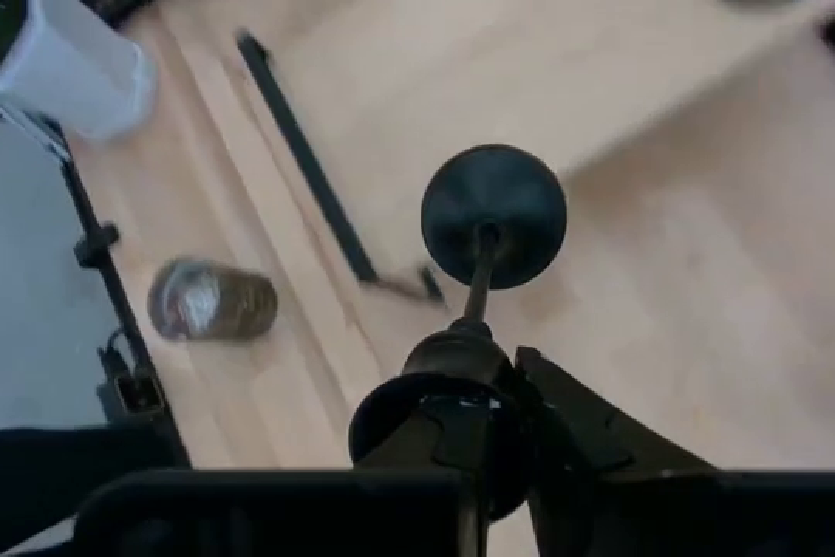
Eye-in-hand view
[request] Ignore everything else; how wide is the brownish jar located at (214, 300)?
[reply] Around 65mm across.
[request] the depth at the brownish jar located at (214, 300)?
[reply] Maybe 429mm.
